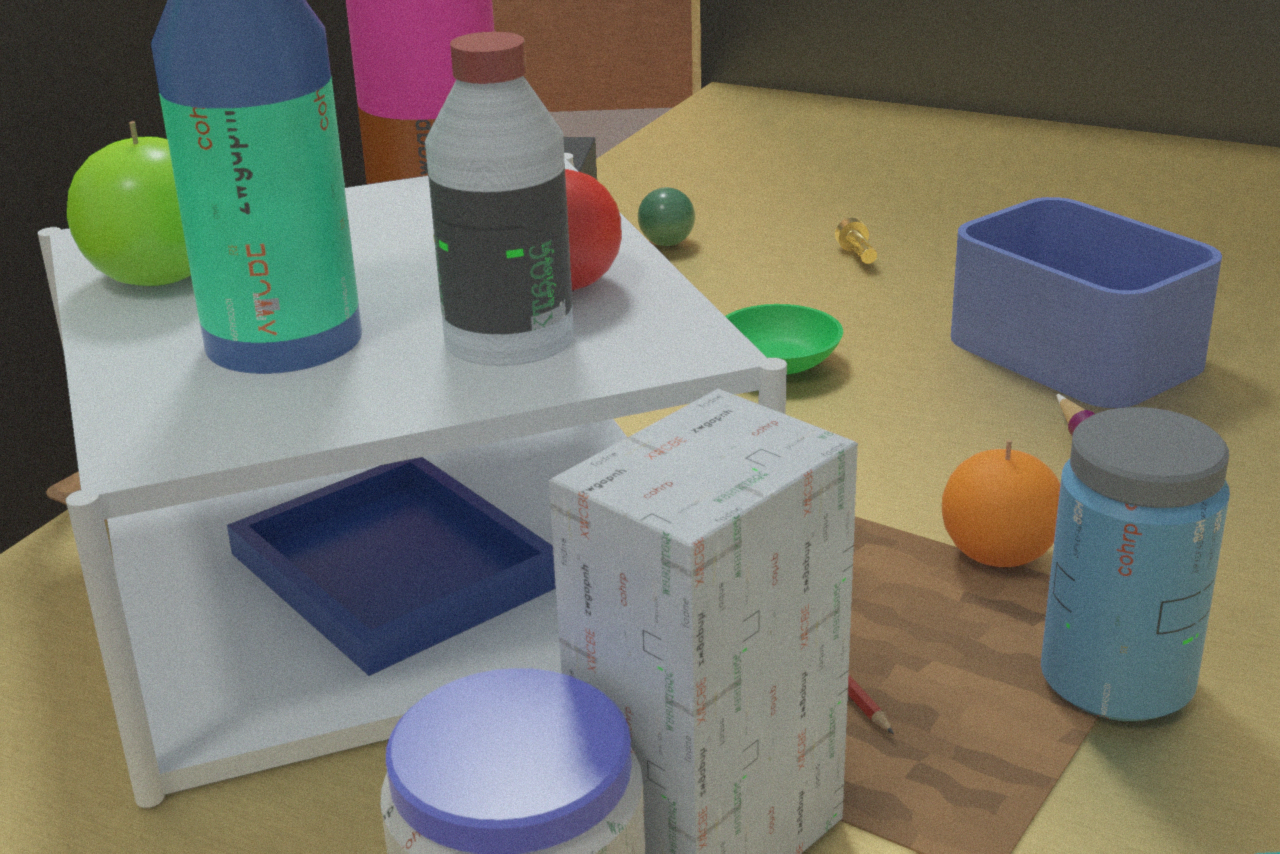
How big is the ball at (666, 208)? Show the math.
Physical size ≈ 4.2 cm
Endpoints: (666, 187), (666, 245)
Size in pixels = 245 − 187 = 58 px
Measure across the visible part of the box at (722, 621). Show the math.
Physical size ≈ 11.0 cm
Endpoints: (558, 621), (850, 621)
Size in pixels = 850 − 558 = 292 px
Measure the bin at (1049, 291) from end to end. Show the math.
Physical size ≈ 15.8 cm
Endpoints: (956, 260), (1207, 344)
Size in pixels = √((1207 − 956)² + (344 − 260)²) = 265 px
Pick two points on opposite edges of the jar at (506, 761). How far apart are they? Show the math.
Physical size ≈ 8.3 cm
Endpoints: (386, 761), (637, 761)
Size in pixels = 637 − 386 = 251 px
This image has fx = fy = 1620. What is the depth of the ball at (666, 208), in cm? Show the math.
Distance = focal length × physical size ÷ size in pixels = 1620 × 4.2 ÷ 58 = 117.3 cm
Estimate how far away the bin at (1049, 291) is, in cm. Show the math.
Distance = focal length × physical size ÷ size in pixels = 1620 × 15.8 ÷ 265 = 96.6 cm
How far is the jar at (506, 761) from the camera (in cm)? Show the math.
Distance = focal length × physical size ÷ size in pixels = 1620 × 8.3 ÷ 251 = 53.6 cm
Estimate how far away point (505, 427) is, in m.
0.656
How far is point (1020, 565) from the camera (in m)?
0.812
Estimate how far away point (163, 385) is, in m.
0.686
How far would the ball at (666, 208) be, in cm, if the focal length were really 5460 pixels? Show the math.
Distance = focal length × physical size ÷ size in pixels = 5460 × 4.2 ÷ 58 = 395.4 cm
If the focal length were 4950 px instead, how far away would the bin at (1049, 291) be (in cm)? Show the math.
Distance = focal length × physical size ÷ size in pixels = 4950 × 15.8 ÷ 265 = 295.1 cm
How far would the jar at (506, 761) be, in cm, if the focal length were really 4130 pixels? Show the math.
Distance = focal length × physical size ÷ size in pixels = 4130 × 8.3 ÷ 251 = 136.6 cm
